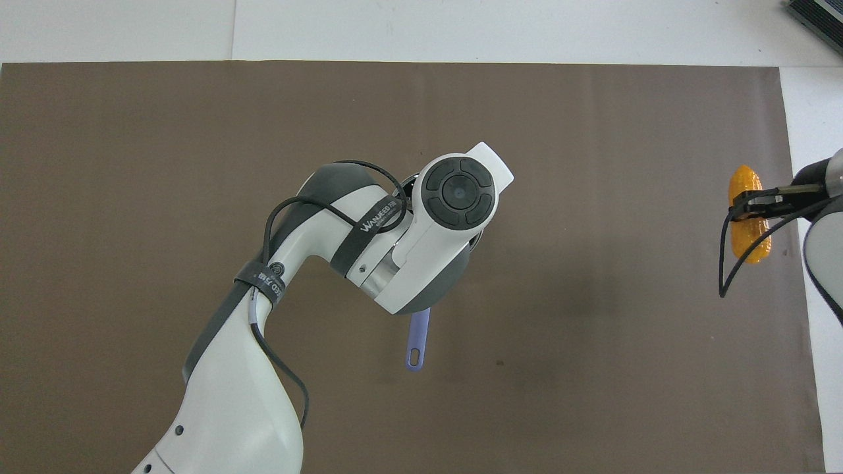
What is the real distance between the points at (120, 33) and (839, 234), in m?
1.194
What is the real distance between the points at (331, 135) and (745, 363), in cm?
91.2
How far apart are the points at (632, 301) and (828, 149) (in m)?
0.521
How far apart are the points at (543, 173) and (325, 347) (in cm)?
54.3
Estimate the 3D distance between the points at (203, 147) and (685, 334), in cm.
100.6
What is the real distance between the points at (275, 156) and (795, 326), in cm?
105.8
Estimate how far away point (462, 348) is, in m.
0.852
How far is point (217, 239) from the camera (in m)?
0.865
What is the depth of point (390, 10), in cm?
95.3
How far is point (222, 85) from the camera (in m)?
0.925
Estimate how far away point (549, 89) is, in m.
0.929
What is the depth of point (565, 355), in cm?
85.3
